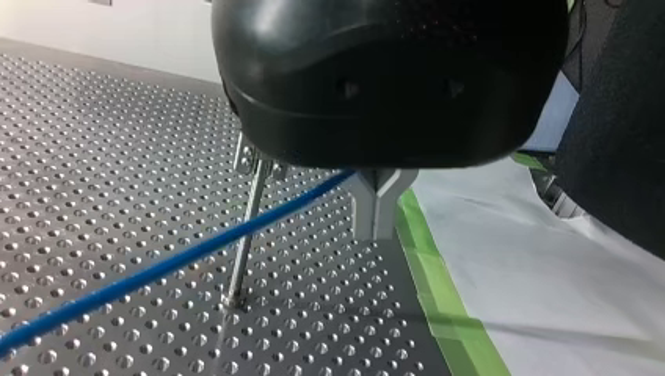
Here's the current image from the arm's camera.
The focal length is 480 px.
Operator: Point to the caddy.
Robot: I don't see the caddy anywhere in the frame.
